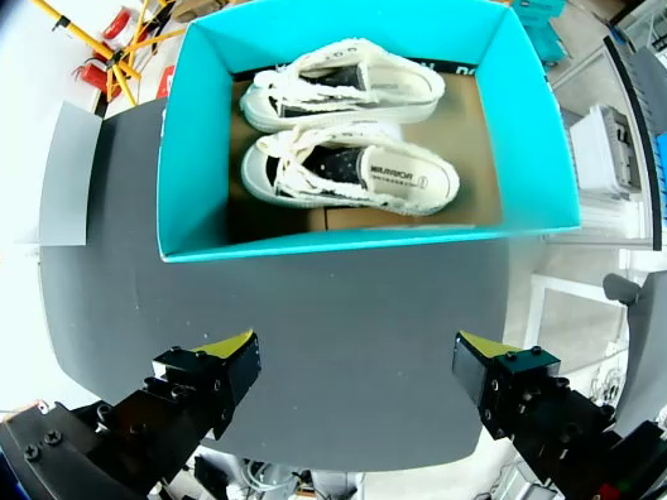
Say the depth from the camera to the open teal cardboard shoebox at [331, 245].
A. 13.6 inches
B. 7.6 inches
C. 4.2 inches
B
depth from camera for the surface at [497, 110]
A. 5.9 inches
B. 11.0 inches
B
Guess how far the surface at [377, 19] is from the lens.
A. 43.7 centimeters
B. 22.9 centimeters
B
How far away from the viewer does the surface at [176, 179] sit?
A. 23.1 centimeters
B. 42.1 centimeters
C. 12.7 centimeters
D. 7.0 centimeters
A
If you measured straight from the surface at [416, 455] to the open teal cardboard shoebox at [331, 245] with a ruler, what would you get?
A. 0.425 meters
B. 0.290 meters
A
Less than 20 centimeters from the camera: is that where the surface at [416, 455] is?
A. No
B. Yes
A
